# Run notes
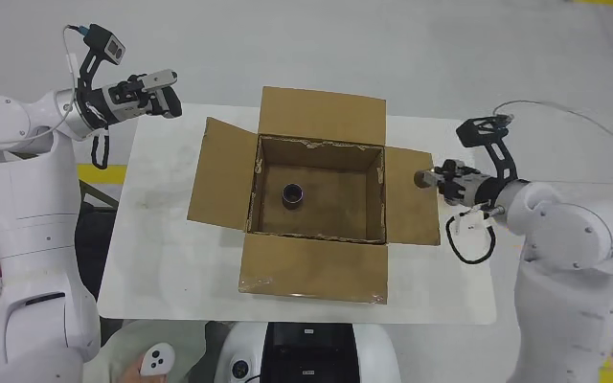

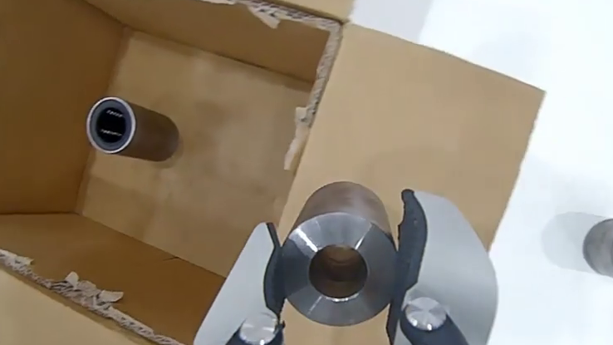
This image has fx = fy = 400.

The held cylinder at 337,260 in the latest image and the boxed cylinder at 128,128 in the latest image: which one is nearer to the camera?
The held cylinder.
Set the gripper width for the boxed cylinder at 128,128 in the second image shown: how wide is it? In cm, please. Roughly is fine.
5 cm.
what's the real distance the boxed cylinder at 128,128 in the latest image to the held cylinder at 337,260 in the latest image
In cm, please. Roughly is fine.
31 cm.
